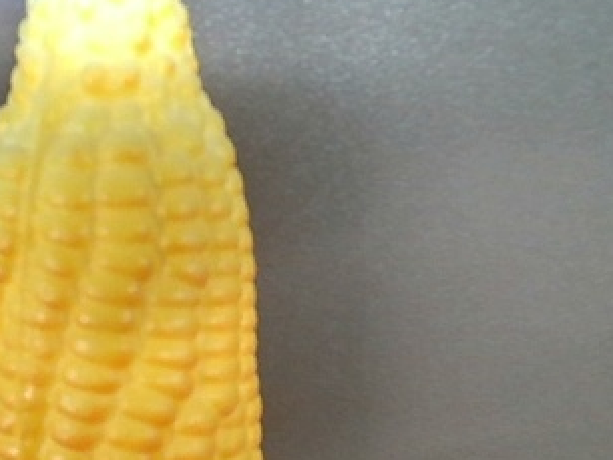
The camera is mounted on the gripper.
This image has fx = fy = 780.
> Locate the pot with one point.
not in the image
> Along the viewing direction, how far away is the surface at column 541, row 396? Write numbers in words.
fifteen centimetres
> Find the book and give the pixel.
no book visible
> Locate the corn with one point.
column 113, row 404
